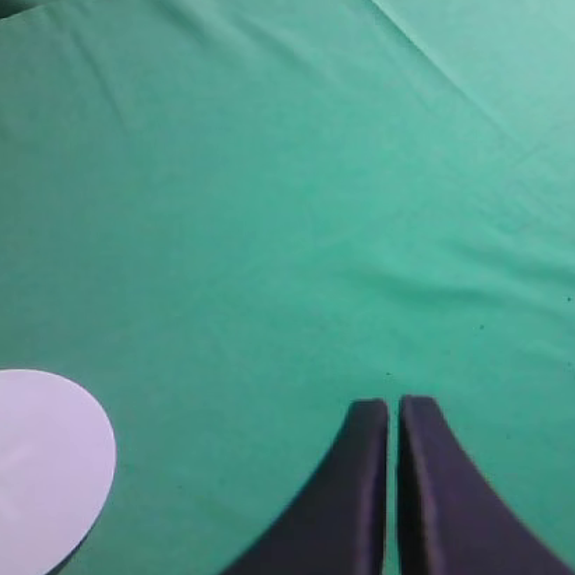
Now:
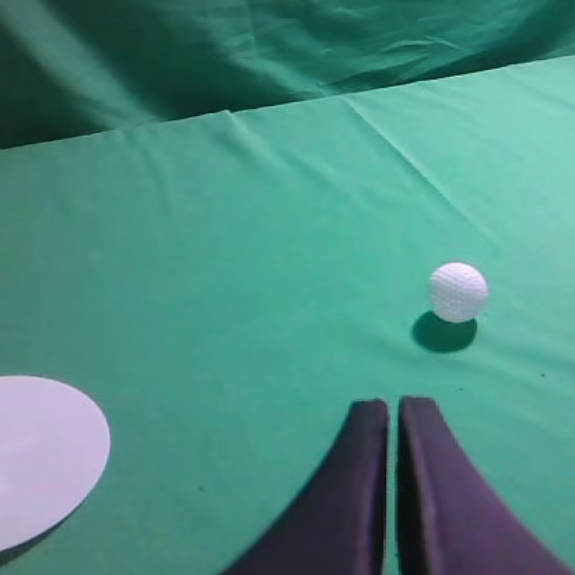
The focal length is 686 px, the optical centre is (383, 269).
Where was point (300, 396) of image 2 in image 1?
[308, 357]
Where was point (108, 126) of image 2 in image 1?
[27, 3]
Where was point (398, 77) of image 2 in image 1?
out of view
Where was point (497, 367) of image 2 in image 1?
[517, 295]
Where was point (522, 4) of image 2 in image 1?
out of view
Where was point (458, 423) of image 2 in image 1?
[482, 371]
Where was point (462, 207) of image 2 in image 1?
[458, 79]
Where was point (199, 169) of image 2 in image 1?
[145, 56]
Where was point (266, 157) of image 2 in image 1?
[221, 29]
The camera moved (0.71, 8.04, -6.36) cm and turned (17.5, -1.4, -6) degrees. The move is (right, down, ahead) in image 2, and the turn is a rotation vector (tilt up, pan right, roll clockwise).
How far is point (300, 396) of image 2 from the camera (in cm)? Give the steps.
In image 1: (308, 357)
Lens distortion: small
With the camera's turn undone = (308, 357) rotated by (-17.5, 1.4, 6) degrees = (298, 577)
Shift in y = 577 − 396 = 181 px
Pixels from centre = 577 − 269 = 308 px
Depth = (focal length × move down − pixels from centre × move ahead) ÷ shift = (686 × 8.04 − 308 × (-6.36)) ÷ 181 = (5515.44 − (-1958.88)) ÷ 181 = 7474.32 ÷ 181 = 41.3 cm
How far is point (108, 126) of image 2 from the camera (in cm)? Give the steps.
In image 1: (27, 3)
Lens distortion: small
With the camera's turn undone = (27, 3) rotated by (-17.5, 1.4, 6) degrees = (89, 195)
Shift in y = 195 − 126 = 69 px
Pixels from centre = 195 − 269 = -74 px
Depth = (focal length × move down − pixels from centre × move ahead) ÷ shift = (686 × 8.04 − (-74) × (-6.36)) ÷ 69 = (5515.44 − 470.64) ÷ 69 = 5044.8 ÷ 69 = 73.1 cm
